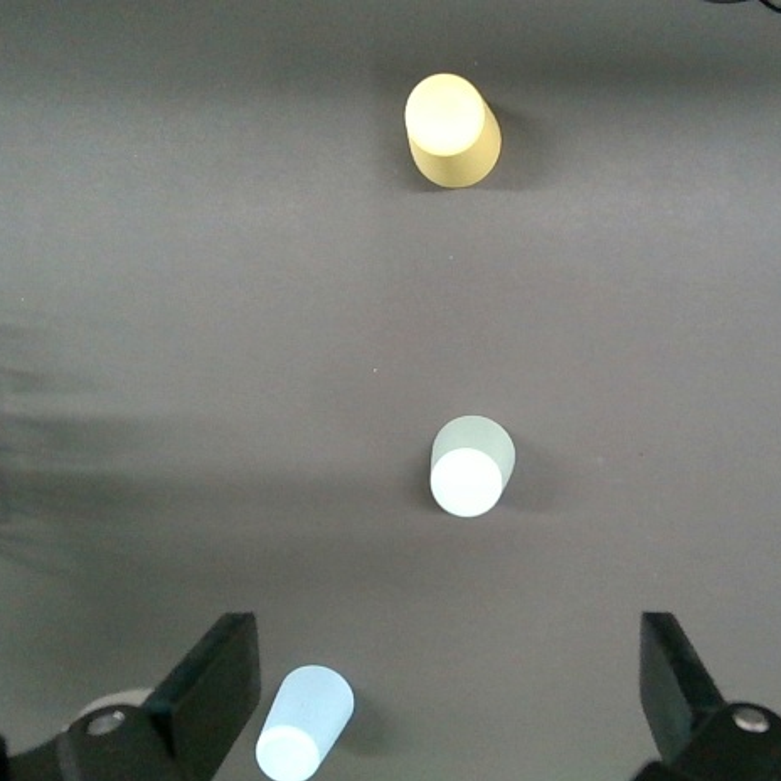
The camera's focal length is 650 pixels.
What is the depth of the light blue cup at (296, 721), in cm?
58.8
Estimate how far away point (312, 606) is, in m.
0.631
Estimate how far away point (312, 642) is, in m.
0.638
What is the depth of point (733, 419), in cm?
57.6
